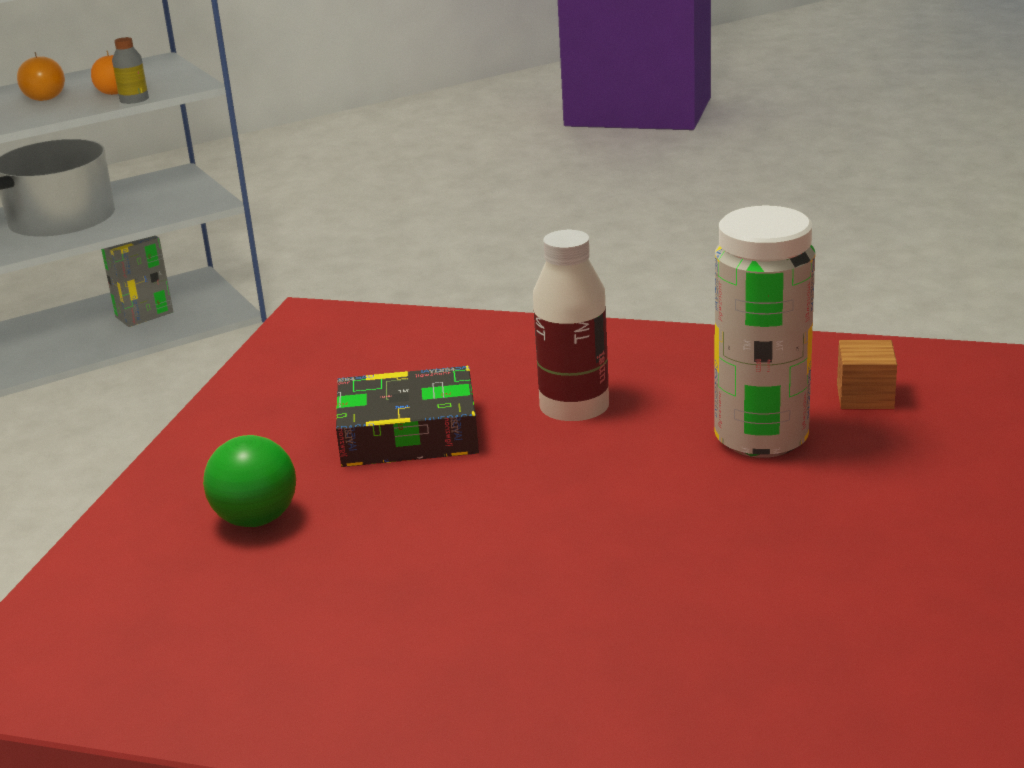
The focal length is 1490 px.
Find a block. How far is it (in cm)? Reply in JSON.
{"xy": [866, 374], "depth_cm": 99.6}
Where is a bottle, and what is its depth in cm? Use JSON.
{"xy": [570, 330], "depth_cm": 98.8}
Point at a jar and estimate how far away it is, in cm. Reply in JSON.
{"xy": [763, 330], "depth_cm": 91.4}
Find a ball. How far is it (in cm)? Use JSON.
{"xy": [249, 481], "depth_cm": 89.5}
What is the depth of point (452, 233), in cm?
319.9
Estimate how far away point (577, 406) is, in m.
1.015
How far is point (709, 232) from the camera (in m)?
3.116
